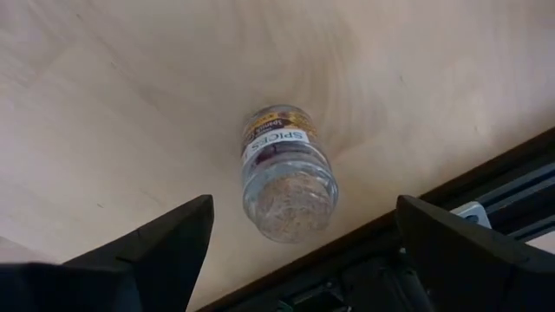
The small round jar near 286,170 measures 0.04 metres across.
The z-distance from the camera to the small round jar near 286,170 is 0.10 metres.
